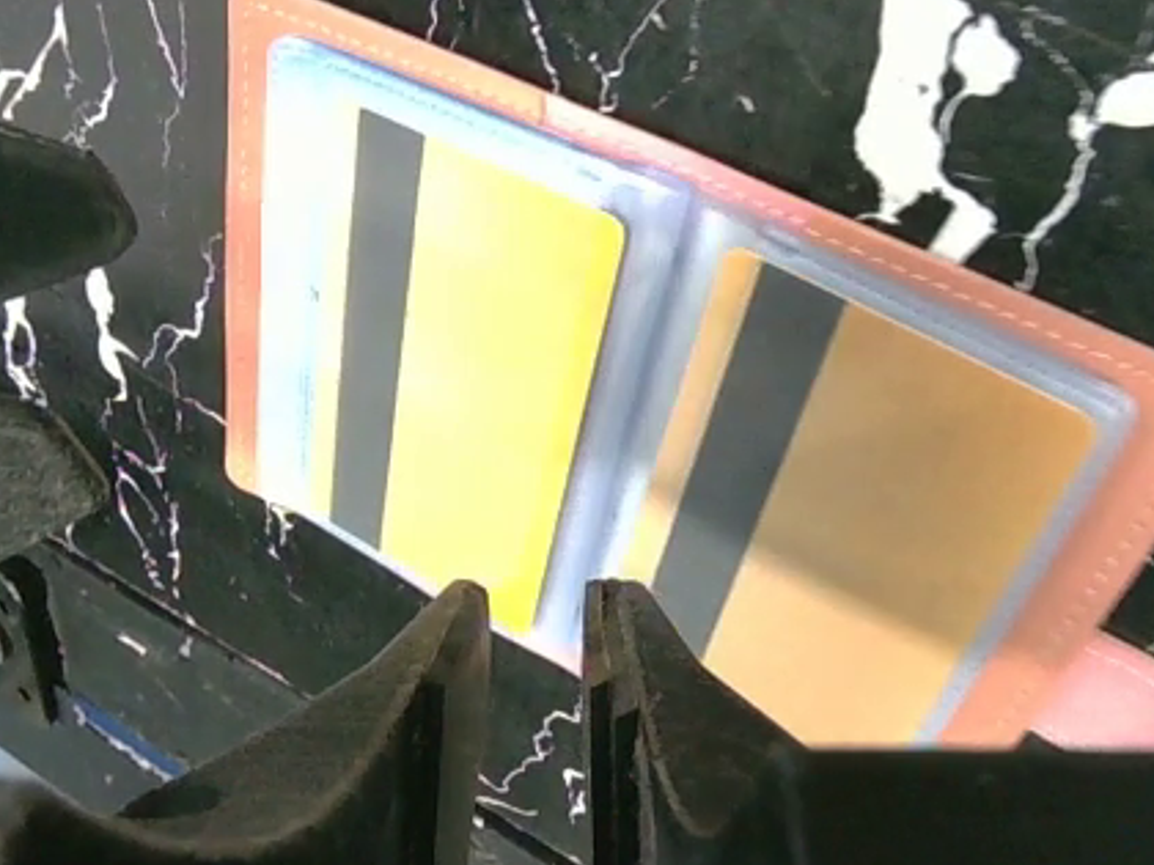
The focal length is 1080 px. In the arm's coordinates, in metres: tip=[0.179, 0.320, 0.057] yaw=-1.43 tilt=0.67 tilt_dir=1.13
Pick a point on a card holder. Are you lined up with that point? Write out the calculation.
Card holder: pixel (545, 355)
Going straight down, the gripper lands at: (651, 496)
Offset right in the picture: about -0.019 m
Offset up in the picture: about 0.020 m
Picture right, in the arm's axes = (cos(yaw), sin(yaw)) = (cos(-1.43), sin(-1.43)) = (0.140, -0.990)
Picture up, in the arm's axes = (-sin(yaw), cos(yaw)) = (0.990, 0.140)
Move = offset right * picture right + offset up * picture up = -0.019 * (0.140, -0.990) + 0.020 * (0.990, 0.140) = (0.017, 0.022) m
New position = tip + move = (0.179, 0.320) + (0.017, 0.022) = (0.196, 0.342) m
Distance to move = sqrt(0.017^2 + 0.022^2) = 0.028 m
Lined up (within 0.02 m)? 0.028 >= 0.02, so no
